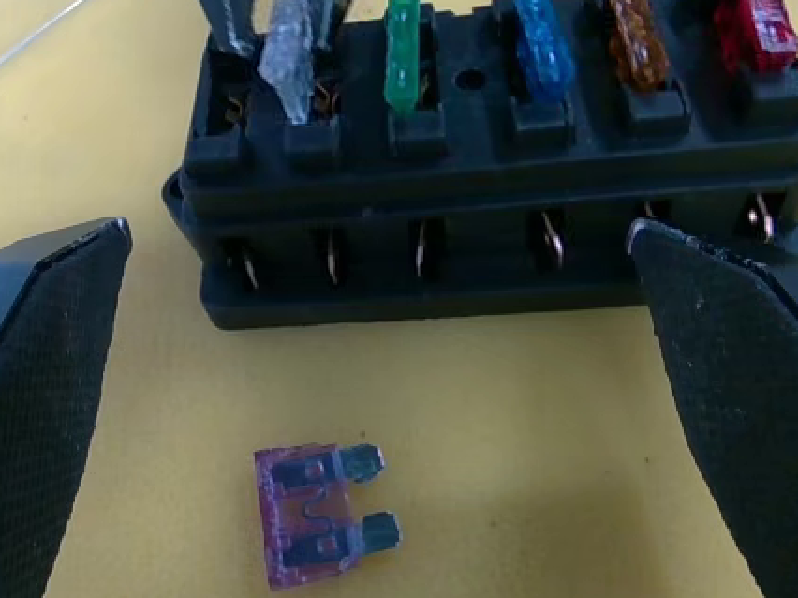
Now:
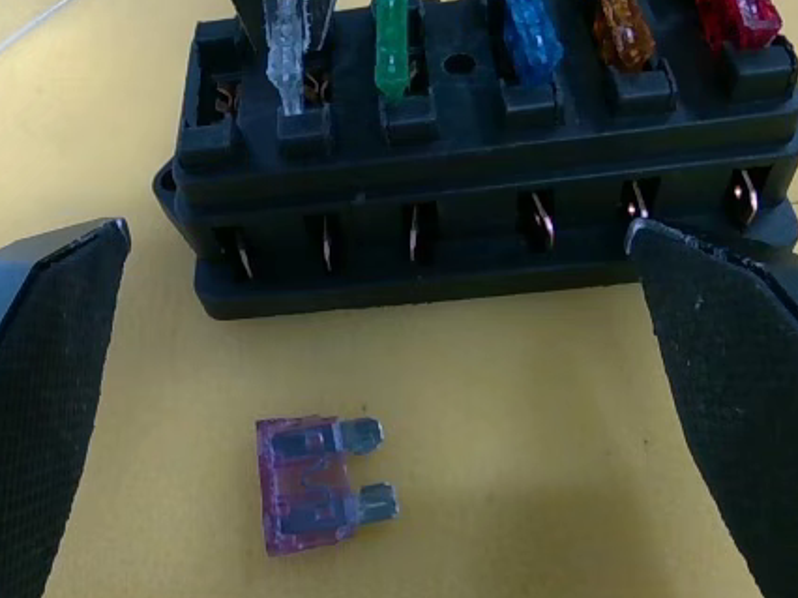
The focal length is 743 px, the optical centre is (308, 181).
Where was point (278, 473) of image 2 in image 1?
[278, 504]
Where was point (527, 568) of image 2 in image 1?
[533, 593]
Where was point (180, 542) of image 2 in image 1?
[181, 578]
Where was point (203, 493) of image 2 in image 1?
[202, 527]
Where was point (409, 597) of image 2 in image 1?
out of view
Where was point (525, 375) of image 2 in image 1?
[524, 395]
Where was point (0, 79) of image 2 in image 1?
out of view
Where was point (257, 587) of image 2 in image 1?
out of view
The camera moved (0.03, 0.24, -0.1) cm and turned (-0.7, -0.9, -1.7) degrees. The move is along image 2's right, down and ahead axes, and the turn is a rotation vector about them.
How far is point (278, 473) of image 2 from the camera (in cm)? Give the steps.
Match in image 1: (278, 504)
Lens distortion: small
With the camera's turn undone = (278, 504) rotated by (0.7, 0.9, 1.7) degrees = (280, 492)
Disparity in y = 492 - 473 = 19 px
Pixels from centre = 492 - 181 = 311 px
Depth = (focal length · move down - pixels from centre · move ahead) / disparity = (743 · 0.24 - 311 · (-0.1)) / 19 = (178.32 - (-31.1)) / 19 = 209.42 / 19 = 11.0 cm
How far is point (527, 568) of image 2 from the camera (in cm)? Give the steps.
Match in image 1: (533, 593)
Lens distortion: small
With the camera's turn undone = (533, 593) rotated by (0.7, 0.9, 1.7) degrees = (532, 590)
Disparity in y = 590 - 568 = 22 px
Pixels from centre = 590 - 181 = 409 px
Depth = (focal length · move down - pixels from centre · move ahead) / disparity = (743 · 0.24 - 409 · (-0.1)) / 22 = (178.32 - (-40.9)) / 22 = 219.22 / 22 = 10.0 cm
